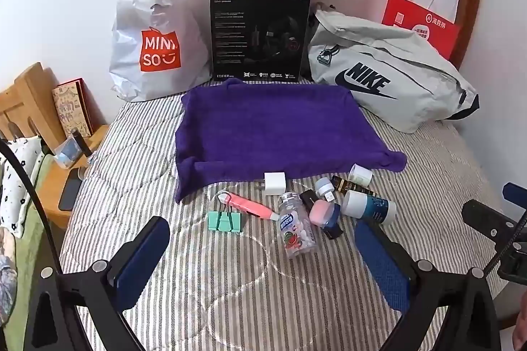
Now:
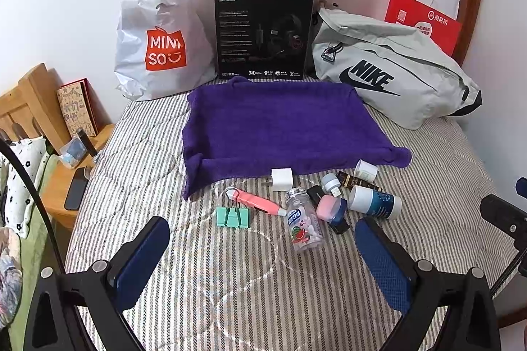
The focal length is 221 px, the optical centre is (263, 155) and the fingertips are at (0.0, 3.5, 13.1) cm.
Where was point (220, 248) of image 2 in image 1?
[212, 252]
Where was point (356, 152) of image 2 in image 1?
[351, 156]
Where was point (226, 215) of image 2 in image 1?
[218, 219]
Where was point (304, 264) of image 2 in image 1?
[297, 269]
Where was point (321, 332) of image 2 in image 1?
[313, 338]
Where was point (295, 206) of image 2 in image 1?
[288, 211]
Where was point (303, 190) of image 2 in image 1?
[296, 194]
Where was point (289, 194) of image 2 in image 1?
[282, 199]
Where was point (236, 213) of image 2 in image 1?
[228, 217]
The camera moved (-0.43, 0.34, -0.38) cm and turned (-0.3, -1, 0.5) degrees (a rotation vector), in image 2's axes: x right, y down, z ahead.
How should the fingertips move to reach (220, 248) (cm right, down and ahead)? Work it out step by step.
Same point in image 1: (212, 252)
Lens distortion: small
Corrected for the turn = (212, 252) rotated by (0.3, 1, -0.5) degrees = (217, 251)
Shift in x = 217 - 220 = -3 px, too small to triangulate
Estimated depth ≈ 25.7 cm
Right of the camera ≈ -5.3 cm
Down from the camera ≈ 11.8 cm
From the fingertips = (right, down, depth) - fingertips = (-5.3, 11.8, 25.7) - (0.0, 3.5, 13.1) = (-5.3, 8.3, 12.6) cm
If I closed now, would that point be between the fingertips? no
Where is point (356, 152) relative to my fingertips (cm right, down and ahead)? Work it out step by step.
Same point in image 1: (351, 156)
Lens distortion: small
Corrected for the turn = (351, 156) rotated by (0.3, 1, -0.5) degrees = (356, 154)
Shift in y = 154 - 152 = 2 px, too small to triangulate
Estimated depth ≈ 32.2 cm
Right of the camera ≈ 14.5 cm
Down from the camera ≈ -0.4 cm
From the fingertips = (right, down, depth) - fingertips = (14.5, -0.4, 32.2) - (0.0, 3.5, 13.1) = (14.5, -3.9, 19.1) cm
If I closed now, would that point be between the fingertips? no
